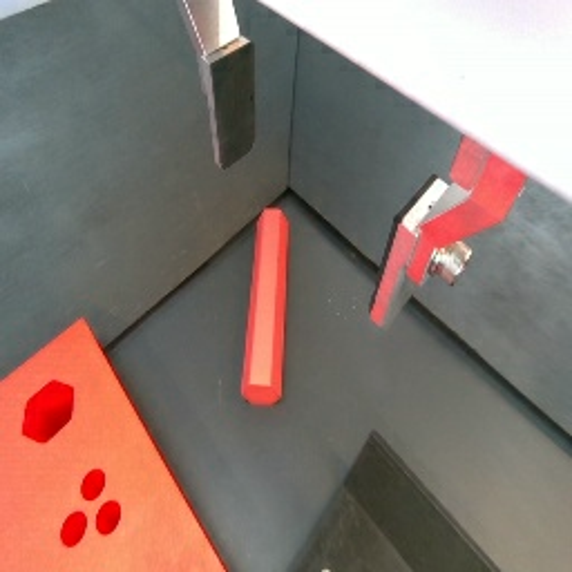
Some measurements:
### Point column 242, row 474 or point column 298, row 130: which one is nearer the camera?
Point column 242, row 474

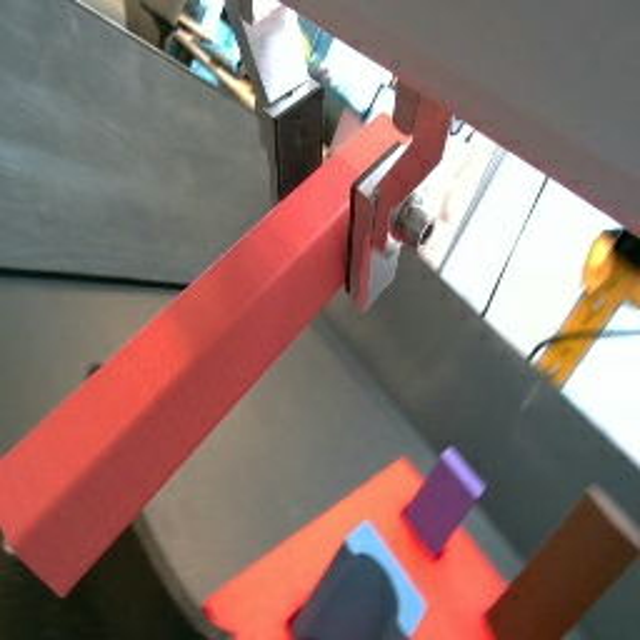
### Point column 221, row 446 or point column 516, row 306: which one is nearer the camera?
Point column 221, row 446

